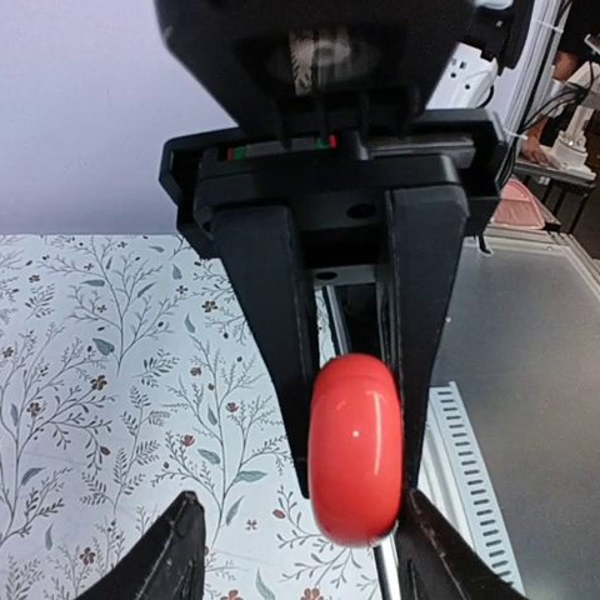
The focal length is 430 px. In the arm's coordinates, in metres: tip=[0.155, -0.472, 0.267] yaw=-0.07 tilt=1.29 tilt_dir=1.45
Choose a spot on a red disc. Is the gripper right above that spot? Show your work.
Red disc: at (356, 448)
Going straight down, the gripper lands at: (301, 509)
Error right in the picture ≈ 0.009 m
Error up in the picture ≈ 0.006 m
Picture right, in the arm's axes = (cos(yaw), sin(yaw)) = (cos(-0.07), sin(-0.07)) = (0.998, -0.070)
Picture up, in the arm's axes = (-sin(yaw), cos(yaw)) = (0.070, 0.998)
Move = error right · picture right + error up · picture up = 0.009 · (0.998, -0.070) + 0.006 · (0.070, 0.998) = (0.009, 0.005) m
New position = tip + move = (0.155, -0.472) + (0.009, 0.005) = (0.164, -0.467) m
Distance to move = √(0.009² + 0.005²) = 0.010 m
Lined up (within 0.02 m)? 0.010 < 0.02, so yes
